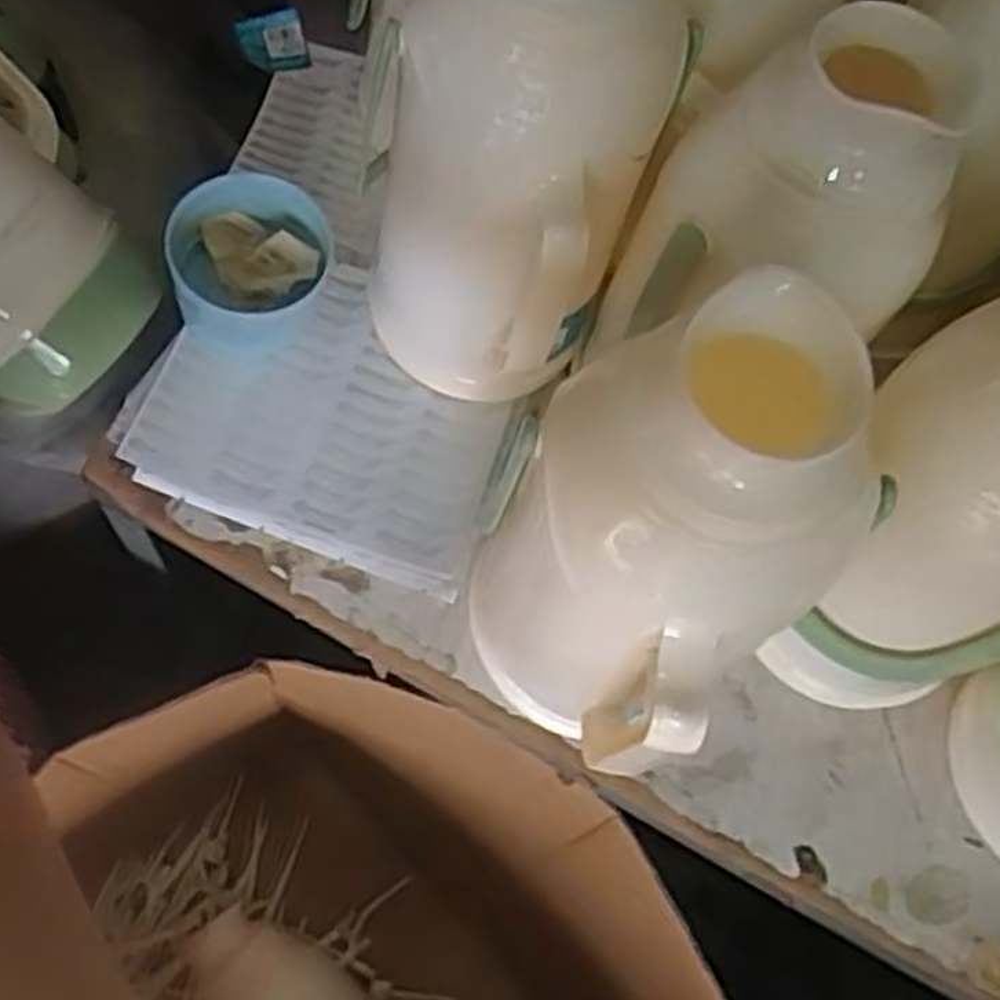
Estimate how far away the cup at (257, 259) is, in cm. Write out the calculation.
Edge pixels: (244, 171), (244, 347)
True span ≈ 11.7 cm
Span in pixels = 347 - 171 = 176 px
Focal length ≈ 1080 px
Distance from the camera = focal length · true span / span in pixels = 1080 · 11.7 / 176 = 71.8 cm
